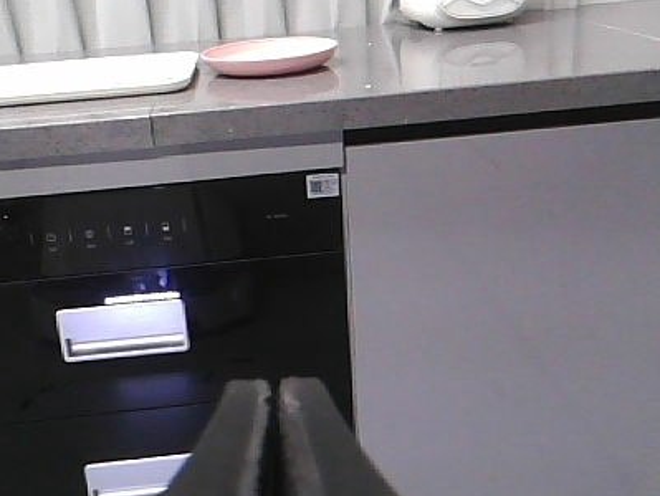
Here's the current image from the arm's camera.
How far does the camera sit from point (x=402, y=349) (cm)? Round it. 112 cm
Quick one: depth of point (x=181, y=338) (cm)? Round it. 108 cm
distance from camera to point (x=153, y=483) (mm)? 1164 mm
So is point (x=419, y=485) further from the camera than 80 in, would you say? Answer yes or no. no
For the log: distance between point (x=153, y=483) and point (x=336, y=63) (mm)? 663 mm
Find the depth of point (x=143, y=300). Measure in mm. 1055 mm
